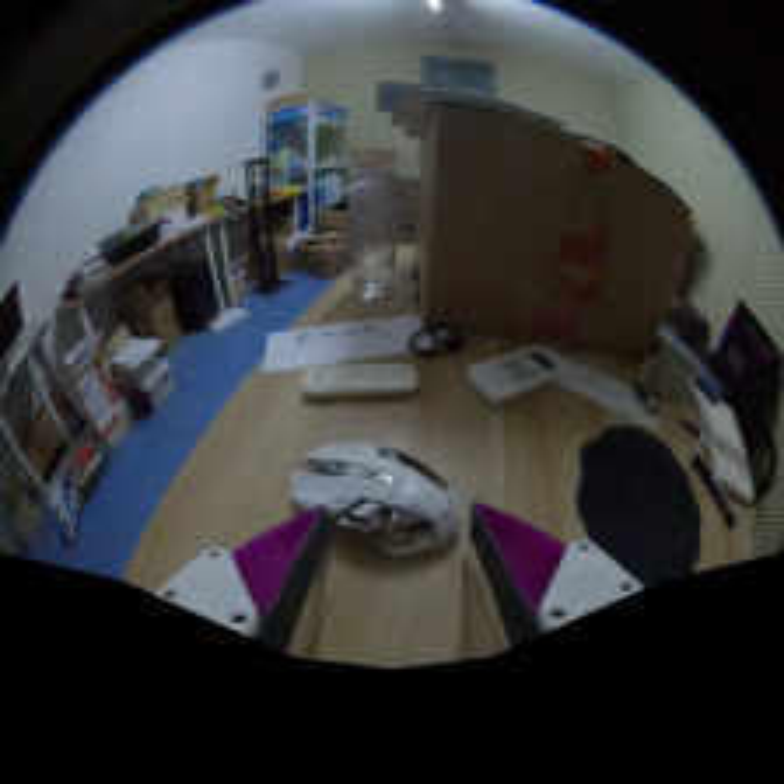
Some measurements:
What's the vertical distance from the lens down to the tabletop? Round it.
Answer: 22 centimetres
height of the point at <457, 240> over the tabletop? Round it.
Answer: 13 centimetres
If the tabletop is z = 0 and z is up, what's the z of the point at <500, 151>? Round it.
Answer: 25 centimetres
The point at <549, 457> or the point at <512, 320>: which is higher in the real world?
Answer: the point at <512, 320>
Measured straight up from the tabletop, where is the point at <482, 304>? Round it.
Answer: 5 centimetres
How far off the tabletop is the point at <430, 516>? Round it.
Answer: 3 centimetres
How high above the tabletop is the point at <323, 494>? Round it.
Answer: 3 centimetres
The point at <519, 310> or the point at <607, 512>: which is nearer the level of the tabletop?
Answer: the point at <607, 512>
